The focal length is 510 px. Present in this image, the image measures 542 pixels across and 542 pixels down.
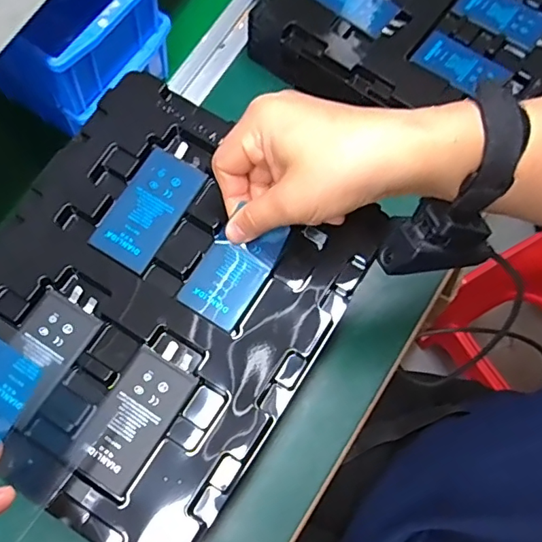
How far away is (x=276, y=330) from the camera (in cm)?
32.2

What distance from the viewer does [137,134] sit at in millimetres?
364

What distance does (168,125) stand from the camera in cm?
36.9

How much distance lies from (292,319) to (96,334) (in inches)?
4.98

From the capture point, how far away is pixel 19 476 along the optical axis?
0.867 feet

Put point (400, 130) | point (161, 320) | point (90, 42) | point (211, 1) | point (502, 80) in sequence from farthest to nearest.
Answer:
1. point (211, 1)
2. point (502, 80)
3. point (90, 42)
4. point (161, 320)
5. point (400, 130)

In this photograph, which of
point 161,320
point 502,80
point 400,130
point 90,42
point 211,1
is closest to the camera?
point 400,130

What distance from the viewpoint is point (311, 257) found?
0.373 m

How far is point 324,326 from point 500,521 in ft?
0.477

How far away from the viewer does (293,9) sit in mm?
539

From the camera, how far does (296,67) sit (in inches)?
21.61

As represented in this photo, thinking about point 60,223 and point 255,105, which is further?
point 60,223

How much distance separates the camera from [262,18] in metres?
0.541

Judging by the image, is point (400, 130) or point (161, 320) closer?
point (400, 130)

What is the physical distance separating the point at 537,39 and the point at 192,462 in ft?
1.658

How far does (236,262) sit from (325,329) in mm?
73

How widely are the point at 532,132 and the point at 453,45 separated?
268 mm

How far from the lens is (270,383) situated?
30.9 centimetres

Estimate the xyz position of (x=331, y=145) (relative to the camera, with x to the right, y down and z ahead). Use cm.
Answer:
(2.8, -6.0, 28.2)

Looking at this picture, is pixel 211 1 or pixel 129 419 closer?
pixel 129 419

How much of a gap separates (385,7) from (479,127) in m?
0.306

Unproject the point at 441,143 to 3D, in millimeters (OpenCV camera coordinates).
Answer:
(84, -60, 286)

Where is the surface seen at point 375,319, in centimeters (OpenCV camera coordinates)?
(9.3, 5.0, 47.9)
